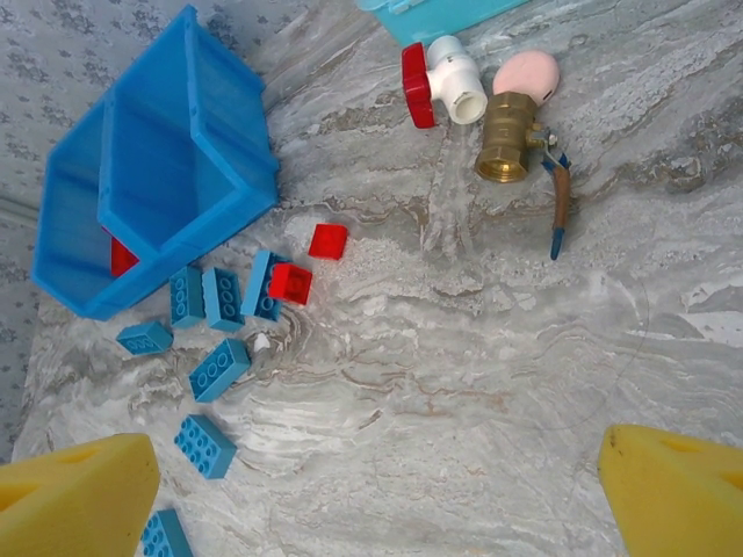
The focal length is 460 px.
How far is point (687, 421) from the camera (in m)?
0.245
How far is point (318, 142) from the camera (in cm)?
48.2
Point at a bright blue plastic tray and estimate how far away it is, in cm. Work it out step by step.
Position in the image: (168, 165)
Endpoints: (53, 295), (257, 77)
Size in the image = √((257 - 53)² + (295 - 77)²) = 299 px
Real size ≈ 35.7 cm
Depth = focal length × real size / size in the image = 460 × 35.7 / 299 = 54.9 cm
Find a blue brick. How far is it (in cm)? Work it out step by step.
Position in the image: (210, 451)
Endpoints: (191, 461), (219, 432)
Size in the image = √((219 - 191)² + (461 - 432)²) = 40 px
Real size ≈ 3.7 cm
Depth = focal length × real size / size in the image = 460 × 3.7 / 40 = 42.5 cm
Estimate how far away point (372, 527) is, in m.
0.328
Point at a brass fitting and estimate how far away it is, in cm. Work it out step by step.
Position in the image: (512, 132)
Endpoints: (509, 181), (525, 95)
Size in the image = √((525 - 509)² + (181 - 95)²) = 87 px
Real size ≈ 6.1 cm
Depth = focal length × real size / size in the image = 460 × 6.1 / 87 = 32.3 cm
